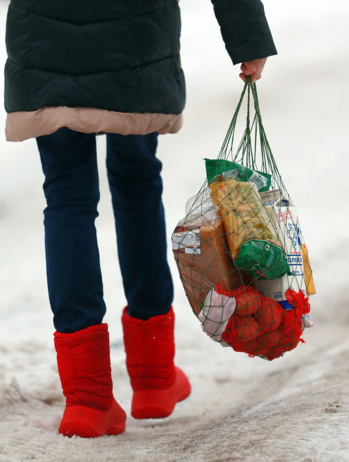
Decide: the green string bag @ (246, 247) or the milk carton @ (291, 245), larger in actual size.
The green string bag.
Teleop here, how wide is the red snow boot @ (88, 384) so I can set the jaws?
0.11 metres.
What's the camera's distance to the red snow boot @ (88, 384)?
1.72 metres.
